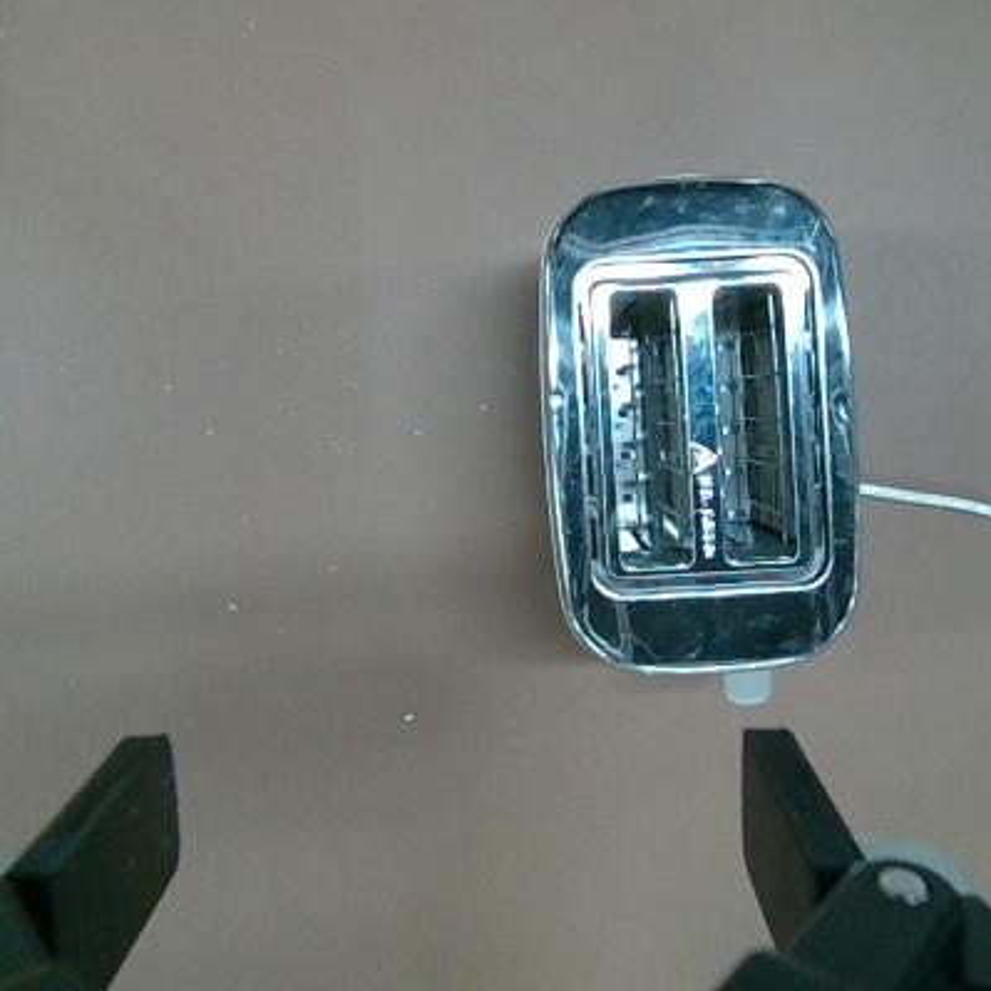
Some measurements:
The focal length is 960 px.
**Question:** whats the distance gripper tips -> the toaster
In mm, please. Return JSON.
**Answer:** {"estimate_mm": 338}

